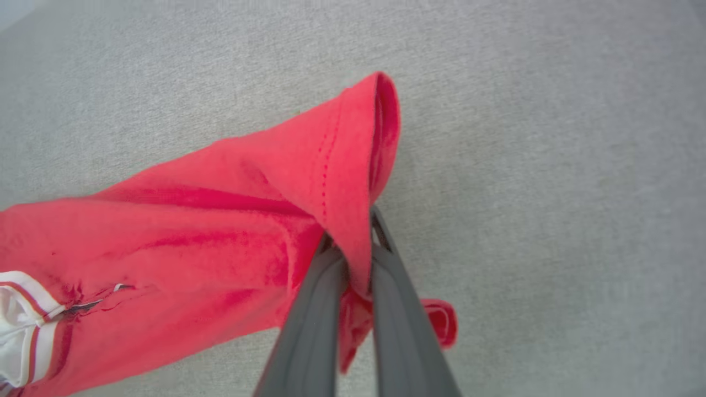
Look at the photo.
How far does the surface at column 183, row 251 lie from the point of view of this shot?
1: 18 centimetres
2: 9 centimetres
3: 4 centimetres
1
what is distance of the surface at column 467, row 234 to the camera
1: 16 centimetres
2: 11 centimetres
1
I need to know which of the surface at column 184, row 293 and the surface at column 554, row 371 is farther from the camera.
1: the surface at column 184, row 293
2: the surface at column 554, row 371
1
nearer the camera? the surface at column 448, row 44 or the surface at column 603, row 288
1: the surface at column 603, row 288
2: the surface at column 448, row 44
1
